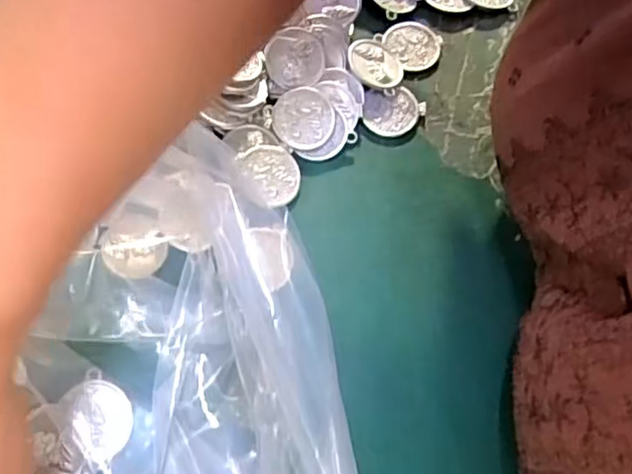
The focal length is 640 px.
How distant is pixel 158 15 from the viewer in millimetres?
193

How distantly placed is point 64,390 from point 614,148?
0.214m

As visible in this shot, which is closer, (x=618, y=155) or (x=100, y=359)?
(x=618, y=155)

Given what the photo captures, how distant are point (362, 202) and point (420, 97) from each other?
0.220 ft

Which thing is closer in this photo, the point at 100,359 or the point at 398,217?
the point at 100,359

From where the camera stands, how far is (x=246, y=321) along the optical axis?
0.225 meters

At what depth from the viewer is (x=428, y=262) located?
0.941 feet

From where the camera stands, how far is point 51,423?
0.792 feet

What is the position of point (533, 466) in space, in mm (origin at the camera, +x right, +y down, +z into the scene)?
(71, 74, 228)

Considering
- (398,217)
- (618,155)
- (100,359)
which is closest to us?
(618,155)

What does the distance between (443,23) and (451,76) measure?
0.034 meters

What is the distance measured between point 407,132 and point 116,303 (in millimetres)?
156

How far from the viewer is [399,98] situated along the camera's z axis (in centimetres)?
31.3

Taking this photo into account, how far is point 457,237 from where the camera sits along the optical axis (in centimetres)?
29.3

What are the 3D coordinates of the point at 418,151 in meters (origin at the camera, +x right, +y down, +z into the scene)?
(0.048, -0.042, 0.307)

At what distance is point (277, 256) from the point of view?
225 mm

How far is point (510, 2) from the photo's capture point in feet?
1.118

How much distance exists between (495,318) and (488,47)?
145 millimetres

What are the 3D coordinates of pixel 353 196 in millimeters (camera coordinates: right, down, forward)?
(16, -20, 293)

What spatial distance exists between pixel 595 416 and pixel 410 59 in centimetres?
19.2

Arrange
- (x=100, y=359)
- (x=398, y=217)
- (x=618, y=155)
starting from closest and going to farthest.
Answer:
(x=618, y=155) → (x=100, y=359) → (x=398, y=217)

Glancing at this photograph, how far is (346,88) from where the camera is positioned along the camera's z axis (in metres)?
0.305
